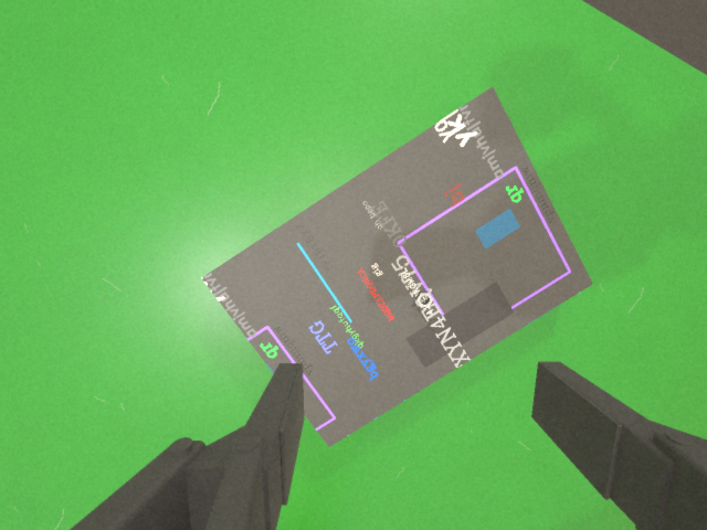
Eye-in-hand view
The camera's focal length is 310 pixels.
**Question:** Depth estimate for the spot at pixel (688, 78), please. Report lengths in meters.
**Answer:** I'd estimate 0.222 m.

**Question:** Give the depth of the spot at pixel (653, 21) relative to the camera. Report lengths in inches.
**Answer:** 43.2 in or so.

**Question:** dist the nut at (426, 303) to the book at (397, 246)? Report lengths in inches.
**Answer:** Best guess: 1.7 in.

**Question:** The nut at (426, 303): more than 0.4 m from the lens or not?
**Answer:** No

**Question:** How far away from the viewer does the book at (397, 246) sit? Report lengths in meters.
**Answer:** It's about 0.202 m away.

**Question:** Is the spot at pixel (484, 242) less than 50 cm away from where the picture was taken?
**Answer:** Yes

